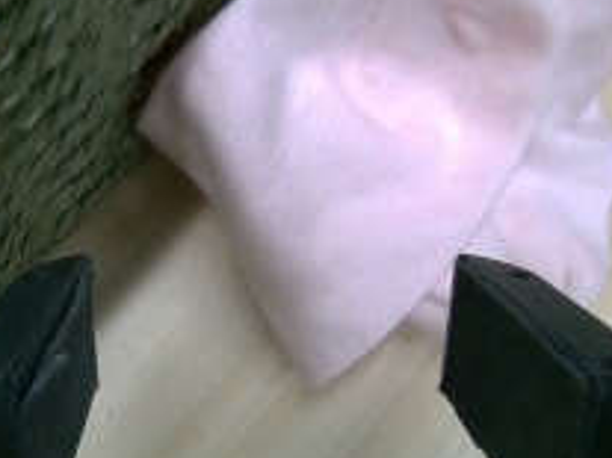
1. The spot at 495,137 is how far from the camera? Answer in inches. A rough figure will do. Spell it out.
six inches
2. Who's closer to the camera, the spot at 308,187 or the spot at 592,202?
the spot at 308,187
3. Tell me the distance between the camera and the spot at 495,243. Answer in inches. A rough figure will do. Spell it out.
seven inches
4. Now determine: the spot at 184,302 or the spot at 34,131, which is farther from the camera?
the spot at 184,302
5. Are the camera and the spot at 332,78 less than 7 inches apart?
yes
